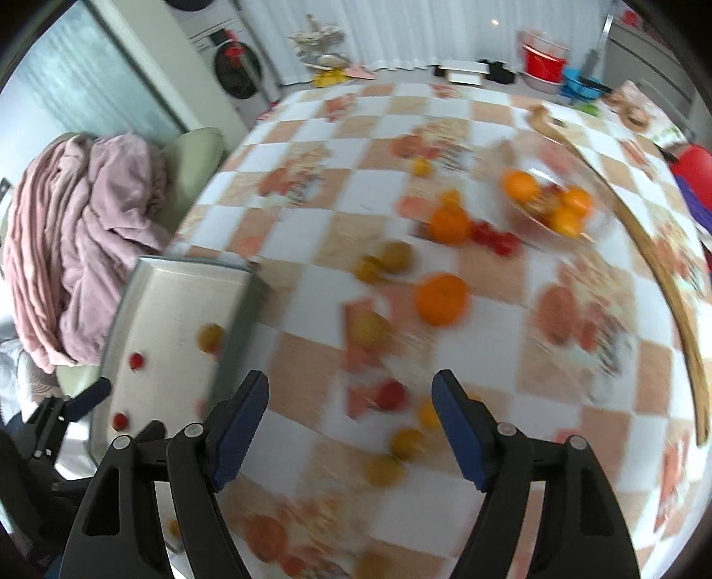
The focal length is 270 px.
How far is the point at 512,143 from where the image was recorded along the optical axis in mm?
193

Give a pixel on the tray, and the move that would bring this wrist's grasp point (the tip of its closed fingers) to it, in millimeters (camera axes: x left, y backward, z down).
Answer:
(177, 293), offset (204, -150, -49)

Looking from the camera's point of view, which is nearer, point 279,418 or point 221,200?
point 279,418

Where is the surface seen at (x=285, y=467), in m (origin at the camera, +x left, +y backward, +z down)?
(0.050, -0.183, 0.128)

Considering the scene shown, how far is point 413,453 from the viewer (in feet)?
0.501

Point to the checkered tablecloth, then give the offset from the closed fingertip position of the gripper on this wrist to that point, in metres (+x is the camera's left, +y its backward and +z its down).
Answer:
(311, 187), offset (0.045, -0.167, -0.172)

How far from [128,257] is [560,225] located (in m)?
0.729

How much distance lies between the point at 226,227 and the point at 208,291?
9.4 cm

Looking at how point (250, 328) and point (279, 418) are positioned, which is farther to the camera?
point (250, 328)

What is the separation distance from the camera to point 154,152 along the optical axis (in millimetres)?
557

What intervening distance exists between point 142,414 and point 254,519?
0.179 metres

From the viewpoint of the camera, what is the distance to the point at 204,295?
26.6 cm

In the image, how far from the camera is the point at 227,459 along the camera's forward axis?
0.068 meters

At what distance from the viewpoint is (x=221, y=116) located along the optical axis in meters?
1.002

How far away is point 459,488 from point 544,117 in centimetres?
44.2

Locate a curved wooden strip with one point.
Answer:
[668, 285]

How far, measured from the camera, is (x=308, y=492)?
171 millimetres

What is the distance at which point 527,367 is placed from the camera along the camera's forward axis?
0.165m

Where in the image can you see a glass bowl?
(600, 222)

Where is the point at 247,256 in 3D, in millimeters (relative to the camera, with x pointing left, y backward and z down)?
(111, -280, -51)

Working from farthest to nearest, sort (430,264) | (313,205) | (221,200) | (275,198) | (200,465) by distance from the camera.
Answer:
(221,200) > (275,198) > (313,205) > (430,264) > (200,465)
